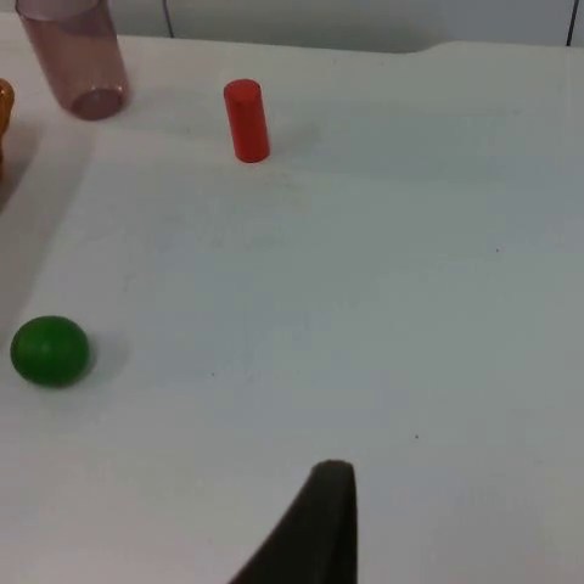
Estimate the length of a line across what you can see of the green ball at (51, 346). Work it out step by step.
Real size ~ 4.4 cm
Opposite edges: (51, 315), (51, 387)
Size in pixels = 387 - 315 = 72 px
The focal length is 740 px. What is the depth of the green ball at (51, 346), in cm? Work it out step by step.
Depth = focal length * real size / size in pixels = 740 * 4.4 / 72 = 45.2 cm
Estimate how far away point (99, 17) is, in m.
0.601
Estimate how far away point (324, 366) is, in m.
0.482
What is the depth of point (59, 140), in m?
0.638
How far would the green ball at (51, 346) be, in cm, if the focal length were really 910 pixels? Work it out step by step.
Depth = focal length * real size / size in pixels = 910 * 4.4 / 72 = 55.6 cm
